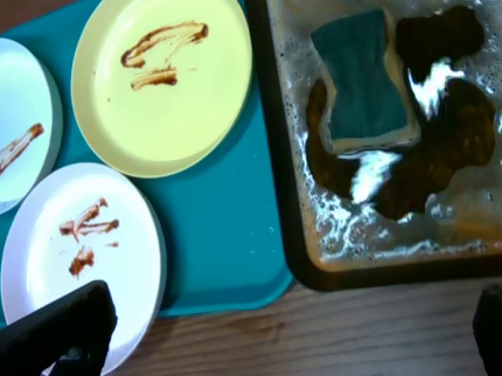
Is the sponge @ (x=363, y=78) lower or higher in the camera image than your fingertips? higher
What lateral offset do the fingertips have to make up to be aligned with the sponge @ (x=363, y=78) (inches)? right: 1.9 inches
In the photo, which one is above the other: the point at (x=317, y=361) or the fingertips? the fingertips
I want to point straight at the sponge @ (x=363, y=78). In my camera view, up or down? up
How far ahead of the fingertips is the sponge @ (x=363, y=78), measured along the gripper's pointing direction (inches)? 7.4 inches
